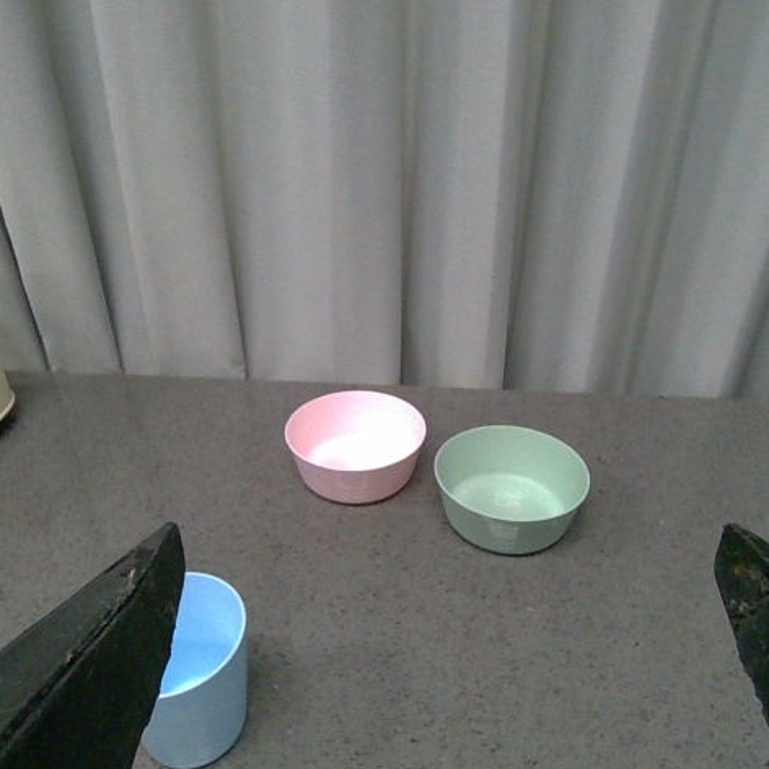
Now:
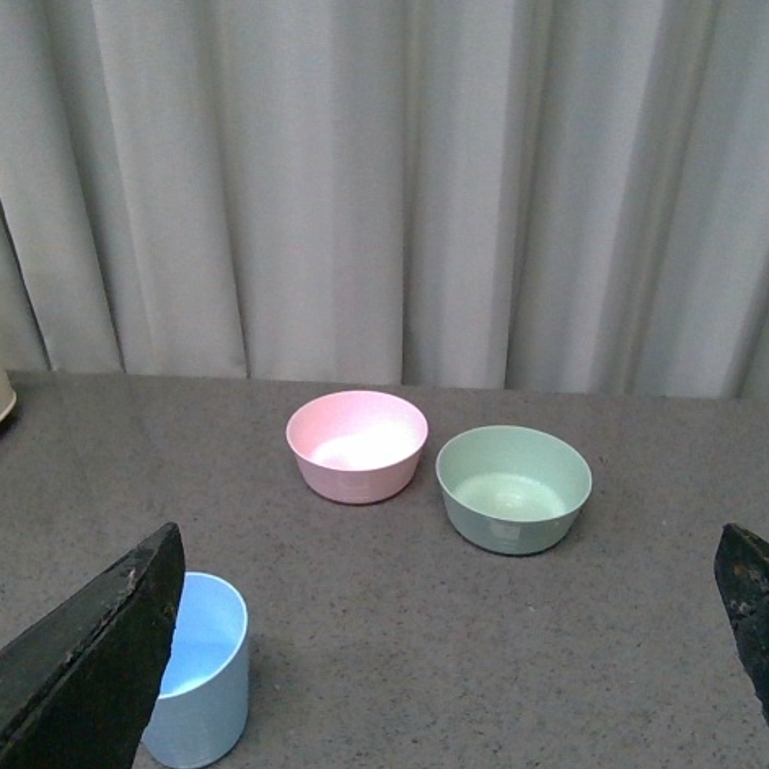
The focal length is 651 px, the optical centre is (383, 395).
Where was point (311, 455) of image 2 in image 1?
[310, 455]
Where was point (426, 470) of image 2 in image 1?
[424, 469]
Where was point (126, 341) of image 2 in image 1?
[124, 342]
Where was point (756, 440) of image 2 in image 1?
[754, 440]
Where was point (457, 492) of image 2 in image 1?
[455, 492]
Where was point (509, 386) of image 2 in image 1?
[507, 386]
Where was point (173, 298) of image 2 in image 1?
[172, 299]
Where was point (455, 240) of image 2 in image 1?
[453, 240]
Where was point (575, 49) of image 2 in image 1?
[573, 50]
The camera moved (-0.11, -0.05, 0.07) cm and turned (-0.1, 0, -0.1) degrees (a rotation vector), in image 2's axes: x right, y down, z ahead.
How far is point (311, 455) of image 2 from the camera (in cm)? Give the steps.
Same point in image 1: (310, 455)
Lens distortion: small
Corrected for the turn = (310, 455) rotated by (0.1, 0, 0.1) degrees = (310, 454)
Shift in x = 310 - 311 = -1 px, too small to triangulate
Depth ~ 58.0 cm
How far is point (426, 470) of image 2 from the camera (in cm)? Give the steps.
Same point in image 1: (424, 469)
Lens distortion: small
Corrected for the turn = (424, 469) rotated by (0.1, 0, 0.1) degrees = (424, 468)
Shift in x = 424 - 426 = -2 px, too small to triangulate
Depth ~ 57.4 cm
